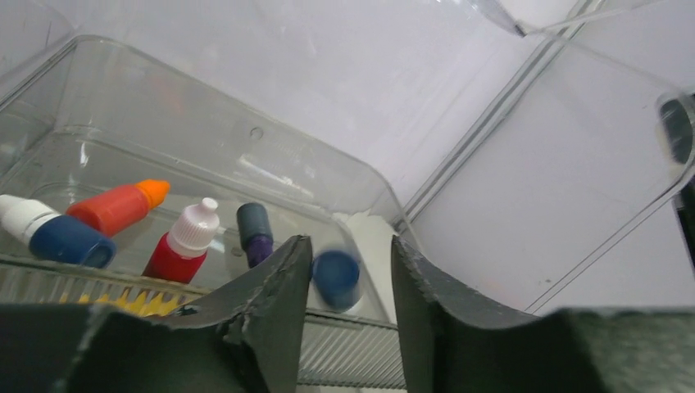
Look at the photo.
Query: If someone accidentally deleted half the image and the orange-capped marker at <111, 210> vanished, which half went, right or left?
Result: Left
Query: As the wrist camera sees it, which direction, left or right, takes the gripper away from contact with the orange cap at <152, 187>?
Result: Right
